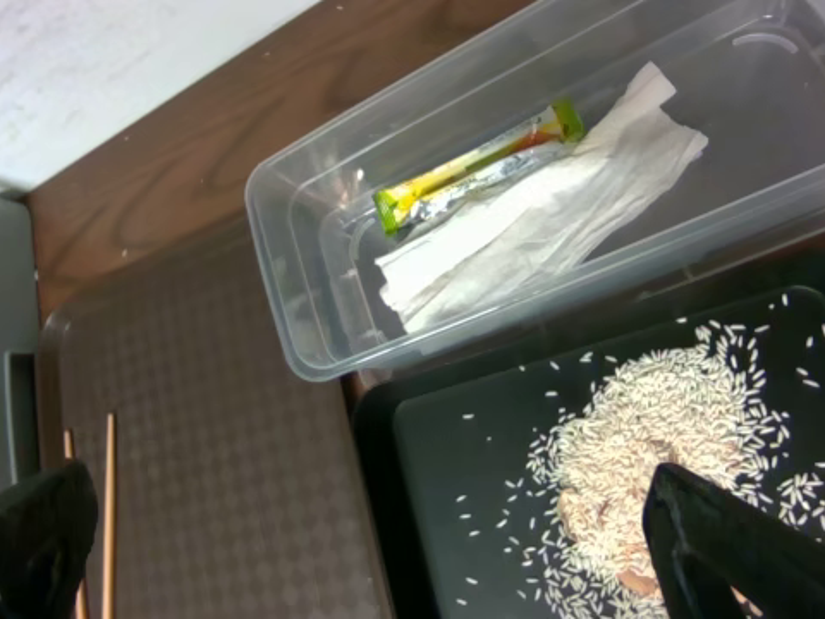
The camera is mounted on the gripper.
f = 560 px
**Question:** What distance lies between the white napkin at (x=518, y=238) and the tips of the gripper?
**Answer:** About 27.5 centimeters.

**Question:** Tell me the horizontal and vertical moves to align the end effector with the brown tray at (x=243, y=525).
**Answer:** 8.8 centimeters left, 23.7 centimeters down.

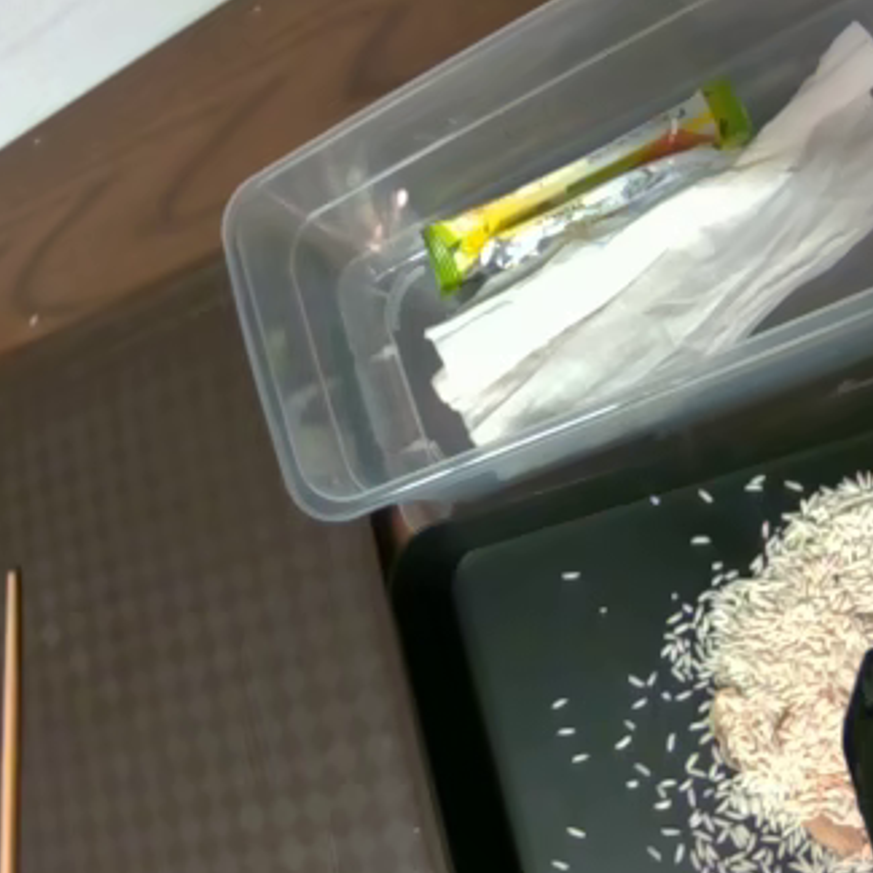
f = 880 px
**Question:** What distance lies between the white napkin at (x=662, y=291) and the tips of the gripper?
**Answer:** About 27.7 centimeters.

**Question:** Tell me the horizontal and vertical moves to align the end effector with the brown tray at (x=218, y=761).
**Answer:** 8.8 centimeters left, 24.3 centimeters down.

